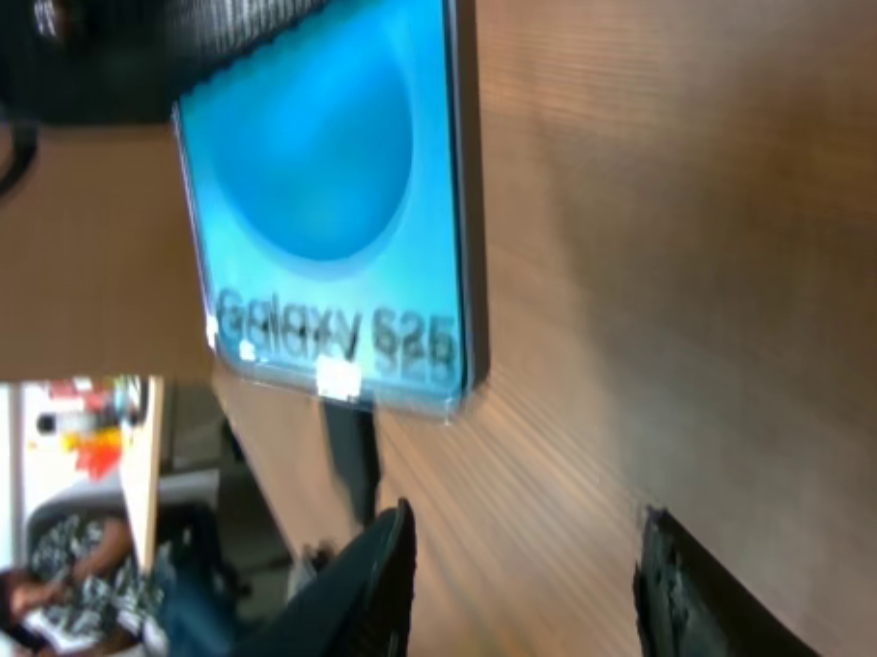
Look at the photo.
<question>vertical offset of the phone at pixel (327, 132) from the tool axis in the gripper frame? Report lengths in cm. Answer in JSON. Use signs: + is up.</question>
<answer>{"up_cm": 5.3}</answer>
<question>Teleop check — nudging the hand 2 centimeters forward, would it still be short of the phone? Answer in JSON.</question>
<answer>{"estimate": true}</answer>
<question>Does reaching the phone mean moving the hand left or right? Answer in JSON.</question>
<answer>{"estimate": "left"}</answer>
